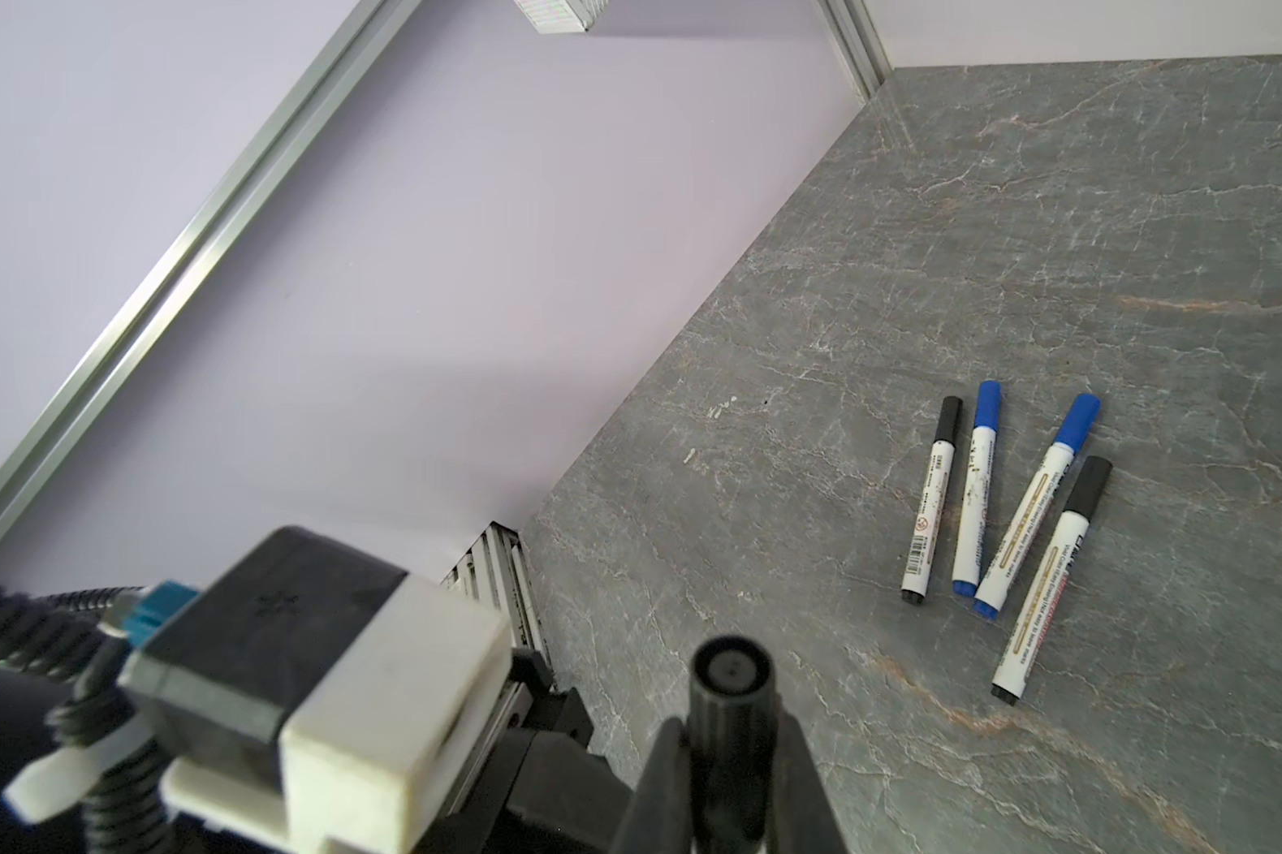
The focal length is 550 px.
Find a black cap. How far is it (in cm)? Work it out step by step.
Location: (1097, 469)
Edges: (1077, 514), (1101, 457)
Size in pixels = √((1101 - 1077)² + (514 - 457)²) = 62 px
Real size ≈ 3.3 cm
Distance from the camera = focal length × real size / size in pixels = 550 × 3.3 / 62 = 29.3 cm
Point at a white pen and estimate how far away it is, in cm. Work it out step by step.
Location: (923, 541)
Edges: (910, 602), (955, 396)
Size in pixels = √((955 - 910)² + (602 - 396)²) = 211 px
Real size ≈ 13.7 cm
Distance from the camera = focal length × real size / size in pixels = 550 × 13.7 / 211 = 35.7 cm
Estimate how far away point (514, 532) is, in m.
0.728
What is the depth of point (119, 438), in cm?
50.4
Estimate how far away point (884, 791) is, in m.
0.306
